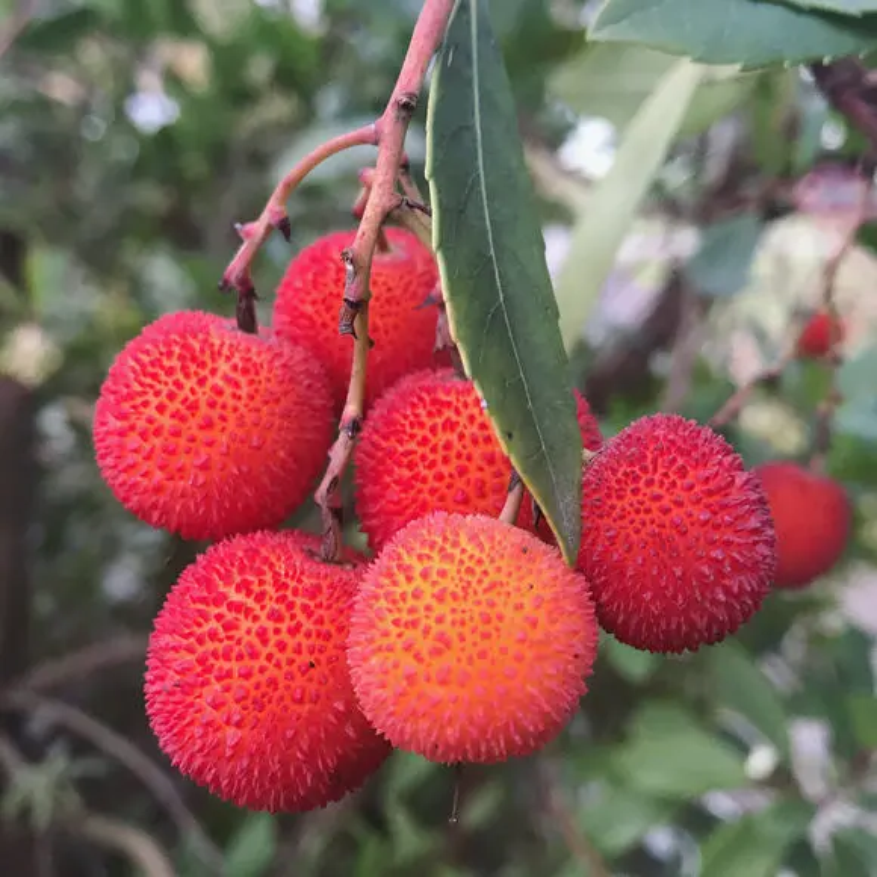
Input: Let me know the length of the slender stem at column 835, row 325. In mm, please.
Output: 44 millimeters
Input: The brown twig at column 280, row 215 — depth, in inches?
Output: 5.5 inches
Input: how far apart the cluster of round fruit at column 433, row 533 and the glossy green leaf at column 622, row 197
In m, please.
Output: 0.061 meters
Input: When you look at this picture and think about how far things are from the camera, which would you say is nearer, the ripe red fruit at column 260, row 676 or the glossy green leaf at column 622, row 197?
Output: the ripe red fruit
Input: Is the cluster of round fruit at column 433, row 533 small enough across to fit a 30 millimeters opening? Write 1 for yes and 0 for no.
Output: 0
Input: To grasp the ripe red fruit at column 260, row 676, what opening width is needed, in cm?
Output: 2.4 centimeters
